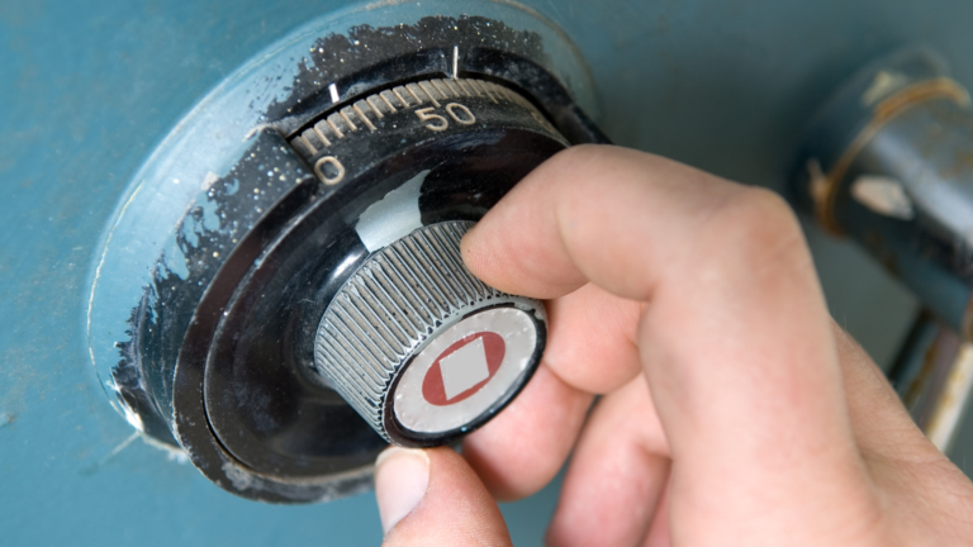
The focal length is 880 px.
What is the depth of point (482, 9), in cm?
13.4
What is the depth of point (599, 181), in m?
0.115
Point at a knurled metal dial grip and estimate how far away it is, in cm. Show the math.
Pixel: (426, 341)
Edges: (317, 336), (542, 346)
Apparent size = sqrt((542 - 317)^2 + (346 - 336)^2) = 225 px
Real size ≈ 3.4 cm
Depth = focal length * real size / apparent size = 880 * 3.4 / 225 = 13.3 cm
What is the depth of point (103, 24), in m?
0.104
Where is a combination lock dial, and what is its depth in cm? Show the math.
Pixel: (332, 257)
Edges: (169, 443), (537, 25)
Apparent size = sqrt((537 - 169)^2 + (443 - 25)^2) = 557 px
Real size ≈ 8.1 cm
Depth = focal length * real size / apparent size = 880 * 8.1 / 557 = 12.8 cm
